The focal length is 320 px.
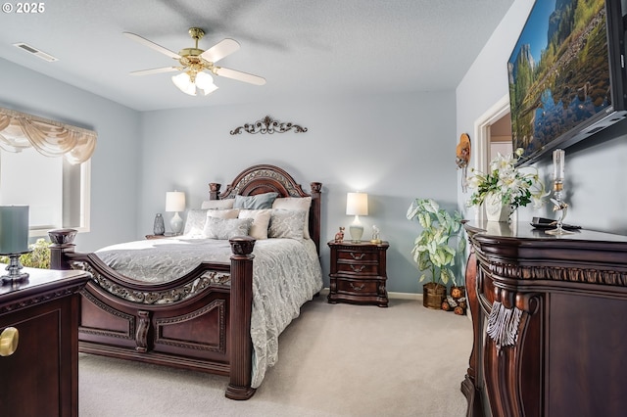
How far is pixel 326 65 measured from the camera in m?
3.32

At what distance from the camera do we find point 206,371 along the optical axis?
6.82 ft

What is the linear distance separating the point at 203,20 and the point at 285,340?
9.01 ft

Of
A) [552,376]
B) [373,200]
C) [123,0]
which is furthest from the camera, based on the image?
[373,200]

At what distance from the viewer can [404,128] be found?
416cm

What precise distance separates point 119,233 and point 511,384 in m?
5.17

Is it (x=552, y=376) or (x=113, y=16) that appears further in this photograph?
(x=113, y=16)

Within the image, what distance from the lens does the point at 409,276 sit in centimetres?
414

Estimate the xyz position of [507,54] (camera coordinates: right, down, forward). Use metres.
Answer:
(1.45, -1.15, 2.34)

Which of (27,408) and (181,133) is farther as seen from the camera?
(181,133)

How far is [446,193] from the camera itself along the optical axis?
4.04 m

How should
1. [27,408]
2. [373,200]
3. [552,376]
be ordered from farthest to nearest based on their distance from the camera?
[373,200]
[27,408]
[552,376]

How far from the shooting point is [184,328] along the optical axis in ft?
7.06

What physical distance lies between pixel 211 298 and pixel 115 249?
3.58 feet

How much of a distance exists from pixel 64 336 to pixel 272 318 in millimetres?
1340

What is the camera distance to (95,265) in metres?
2.33

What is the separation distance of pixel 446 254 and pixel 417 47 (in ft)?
7.18

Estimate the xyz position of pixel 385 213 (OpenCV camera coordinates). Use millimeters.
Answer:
(958, 72, 4191)

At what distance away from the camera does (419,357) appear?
2494 millimetres

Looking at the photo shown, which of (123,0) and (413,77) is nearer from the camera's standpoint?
(123,0)

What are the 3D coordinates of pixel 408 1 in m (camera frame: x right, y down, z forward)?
(0.68, -1.49, 2.26)

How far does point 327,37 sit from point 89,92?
3.38 meters

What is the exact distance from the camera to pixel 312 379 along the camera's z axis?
2.17 meters
